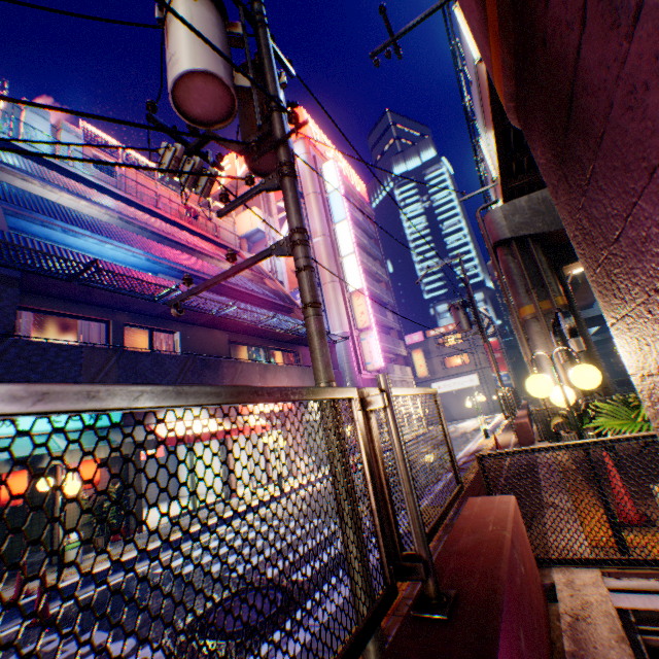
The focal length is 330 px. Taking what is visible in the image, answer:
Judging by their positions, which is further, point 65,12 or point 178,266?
point 178,266

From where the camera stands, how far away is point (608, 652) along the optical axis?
7.44ft

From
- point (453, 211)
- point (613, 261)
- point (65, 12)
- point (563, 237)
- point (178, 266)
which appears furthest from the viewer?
point (453, 211)

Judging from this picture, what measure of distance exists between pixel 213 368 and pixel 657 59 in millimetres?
13080

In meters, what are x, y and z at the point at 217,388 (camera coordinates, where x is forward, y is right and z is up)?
(1.20, -0.41, -0.22)

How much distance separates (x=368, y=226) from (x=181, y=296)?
128ft

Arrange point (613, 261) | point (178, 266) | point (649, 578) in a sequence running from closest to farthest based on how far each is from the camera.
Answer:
point (613, 261) → point (649, 578) → point (178, 266)

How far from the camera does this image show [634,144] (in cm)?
143

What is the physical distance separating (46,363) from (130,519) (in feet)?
18.3

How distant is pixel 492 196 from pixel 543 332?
7.26 meters

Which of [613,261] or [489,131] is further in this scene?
[489,131]

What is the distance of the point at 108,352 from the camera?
9570 mm

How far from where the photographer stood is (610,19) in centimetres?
130

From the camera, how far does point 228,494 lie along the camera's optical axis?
13453 millimetres

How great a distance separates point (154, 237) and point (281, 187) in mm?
17061

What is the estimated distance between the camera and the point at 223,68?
12.9ft

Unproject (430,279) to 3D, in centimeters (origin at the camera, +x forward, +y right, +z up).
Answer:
(7756, 2387, 1176)

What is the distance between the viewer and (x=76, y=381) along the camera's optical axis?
8672mm

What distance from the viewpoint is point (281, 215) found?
99.6ft

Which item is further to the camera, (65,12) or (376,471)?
(65,12)

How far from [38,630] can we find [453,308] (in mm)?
18031

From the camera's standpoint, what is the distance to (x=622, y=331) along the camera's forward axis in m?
2.37

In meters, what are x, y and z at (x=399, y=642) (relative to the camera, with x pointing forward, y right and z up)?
(1.59, 0.34, -1.51)
